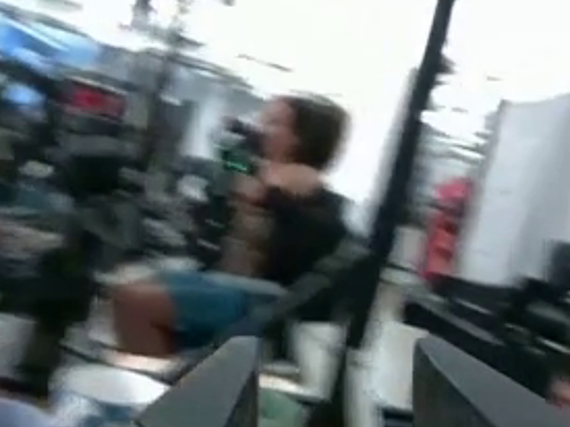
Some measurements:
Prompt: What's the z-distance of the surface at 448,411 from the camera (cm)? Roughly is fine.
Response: Roughly 9 centimeters from the viewpoint.

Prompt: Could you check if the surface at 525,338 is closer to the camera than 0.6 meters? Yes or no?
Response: no

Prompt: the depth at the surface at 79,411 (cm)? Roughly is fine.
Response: It's about 50 centimeters away.

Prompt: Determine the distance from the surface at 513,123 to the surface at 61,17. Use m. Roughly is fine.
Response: About 2.59 meters, straight-line.

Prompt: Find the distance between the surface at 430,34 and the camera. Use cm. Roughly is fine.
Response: It's roughly 83 centimeters from the lens.

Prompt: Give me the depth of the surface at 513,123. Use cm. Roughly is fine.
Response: The surface at 513,123 sits about 301 centimeters away.

